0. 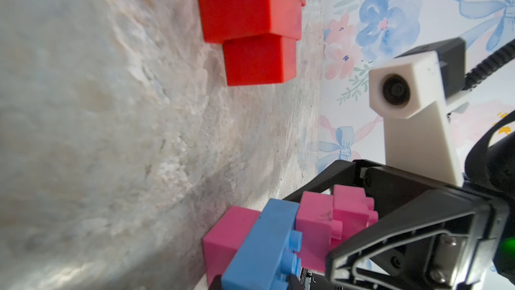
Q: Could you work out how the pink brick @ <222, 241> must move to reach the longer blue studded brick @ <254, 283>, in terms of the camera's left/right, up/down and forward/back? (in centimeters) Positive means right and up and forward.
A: (1.5, -0.6, -2.3)
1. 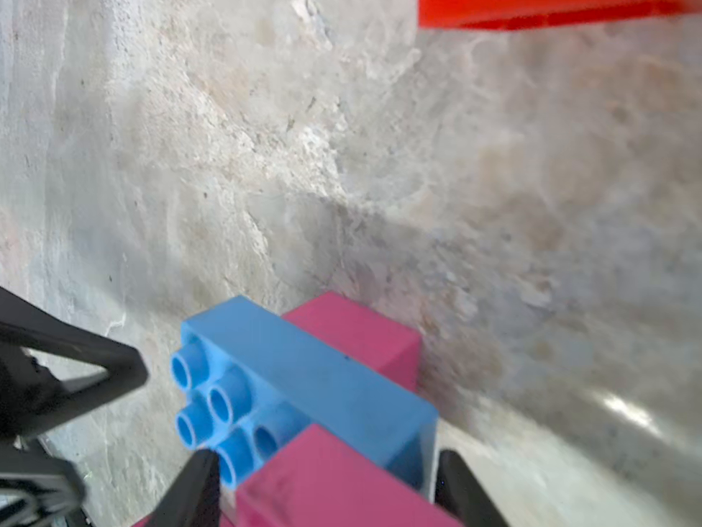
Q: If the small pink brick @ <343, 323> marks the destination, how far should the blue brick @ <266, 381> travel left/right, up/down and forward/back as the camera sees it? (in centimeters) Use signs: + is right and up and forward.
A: (1.6, 0.6, 2.2)
